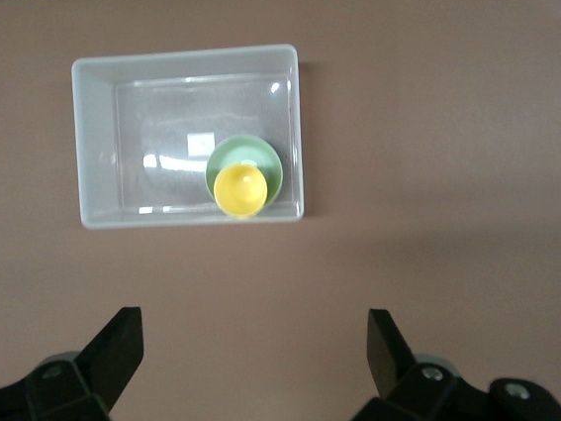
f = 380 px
**relative position of the cup wrt fingertips in gripper coords
I need it in cm.**
Reaching the cup means the fingers travel 4.4 centimeters left, 2.4 centimeters up and 38.8 centimeters forward.

